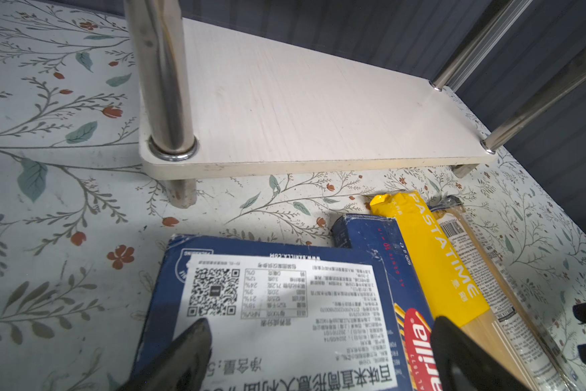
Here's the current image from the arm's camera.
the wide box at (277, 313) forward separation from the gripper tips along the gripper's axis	20 mm
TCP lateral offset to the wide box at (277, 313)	left by 22 mm
